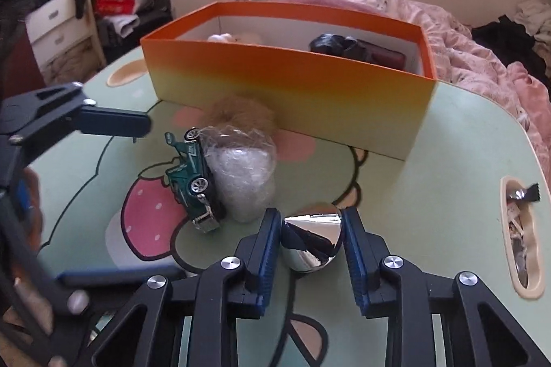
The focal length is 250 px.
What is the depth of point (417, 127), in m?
0.149
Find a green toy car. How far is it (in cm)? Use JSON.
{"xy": [192, 185], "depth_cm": 11.5}
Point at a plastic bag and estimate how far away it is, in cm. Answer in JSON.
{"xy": [241, 161], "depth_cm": 12.2}
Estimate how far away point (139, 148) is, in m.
0.167
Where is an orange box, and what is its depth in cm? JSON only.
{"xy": [372, 108], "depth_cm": 15.0}
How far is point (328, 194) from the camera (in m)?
0.149
